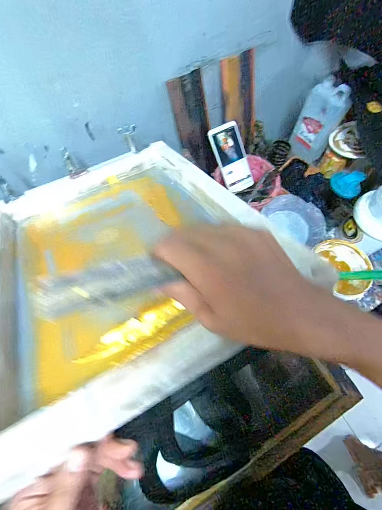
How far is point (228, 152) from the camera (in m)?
0.627
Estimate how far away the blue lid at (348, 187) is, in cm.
65.1
